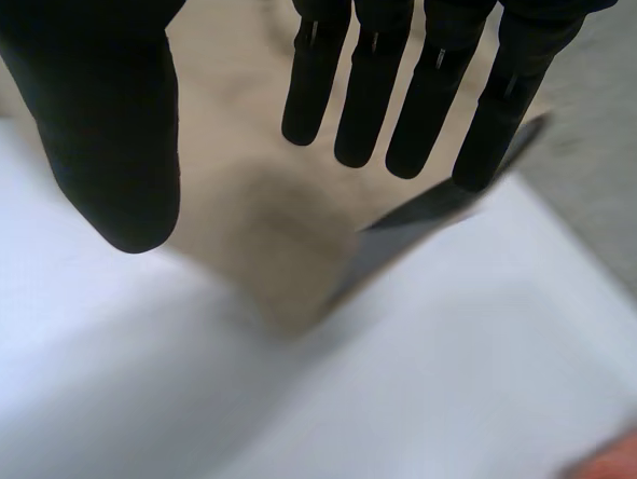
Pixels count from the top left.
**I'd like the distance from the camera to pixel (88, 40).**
About 62 mm

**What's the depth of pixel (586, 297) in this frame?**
About 472 mm

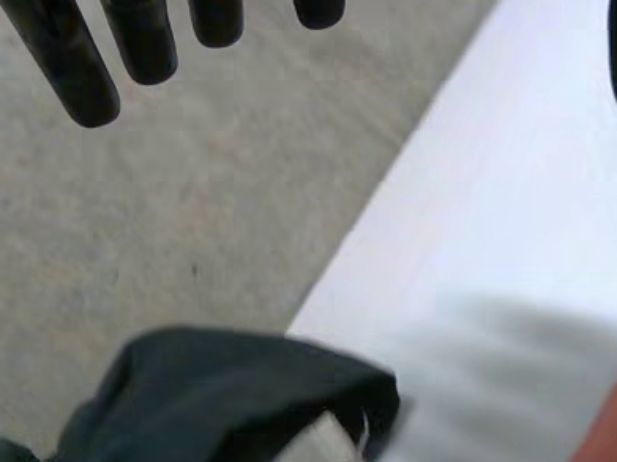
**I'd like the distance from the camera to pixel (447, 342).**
About 320 mm

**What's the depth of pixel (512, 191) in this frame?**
About 357 mm

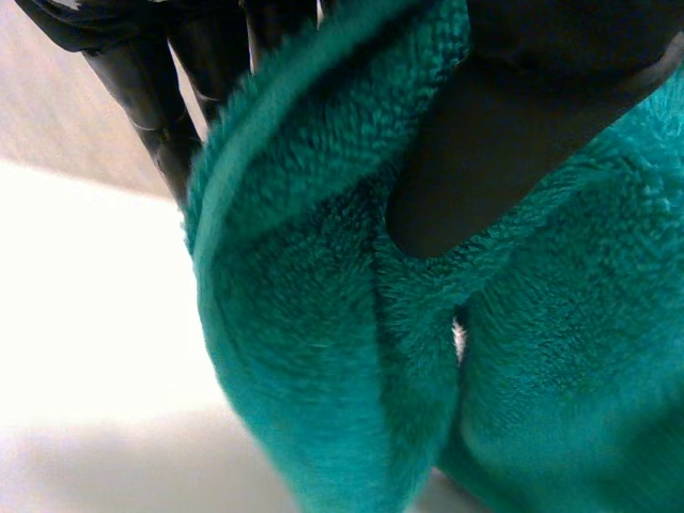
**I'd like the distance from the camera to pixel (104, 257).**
About 377 mm

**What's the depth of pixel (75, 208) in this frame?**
About 479 mm

